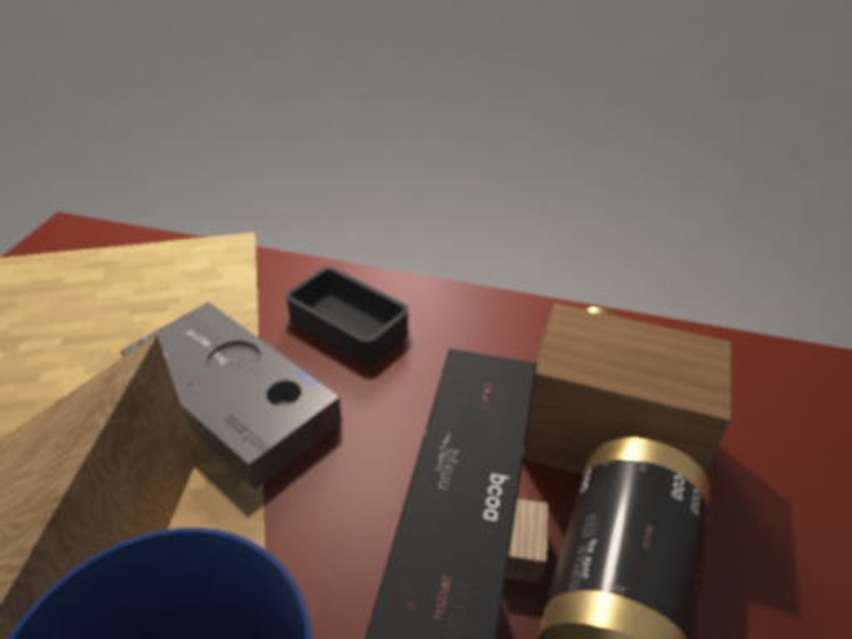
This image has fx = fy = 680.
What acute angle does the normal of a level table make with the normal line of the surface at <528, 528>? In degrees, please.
0°

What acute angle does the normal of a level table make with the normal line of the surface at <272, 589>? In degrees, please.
89°

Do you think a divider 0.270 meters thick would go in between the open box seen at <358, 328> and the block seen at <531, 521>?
nope

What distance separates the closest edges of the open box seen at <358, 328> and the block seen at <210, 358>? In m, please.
0.043 meters

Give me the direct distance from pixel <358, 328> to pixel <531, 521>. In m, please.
0.211 meters

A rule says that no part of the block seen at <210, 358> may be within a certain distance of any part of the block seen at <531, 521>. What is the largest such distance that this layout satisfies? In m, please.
0.124 meters

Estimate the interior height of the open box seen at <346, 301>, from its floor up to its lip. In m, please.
0.020 meters

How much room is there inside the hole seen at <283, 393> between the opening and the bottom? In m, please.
0.013 meters

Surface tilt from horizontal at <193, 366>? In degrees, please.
0°

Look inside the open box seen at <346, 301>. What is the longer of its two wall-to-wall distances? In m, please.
0.080 meters

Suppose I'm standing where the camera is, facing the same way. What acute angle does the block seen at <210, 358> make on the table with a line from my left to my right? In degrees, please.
42°

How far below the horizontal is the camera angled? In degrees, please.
41°

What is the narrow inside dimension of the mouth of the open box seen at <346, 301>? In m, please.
0.044 meters

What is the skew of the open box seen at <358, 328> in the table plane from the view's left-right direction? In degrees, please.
37°

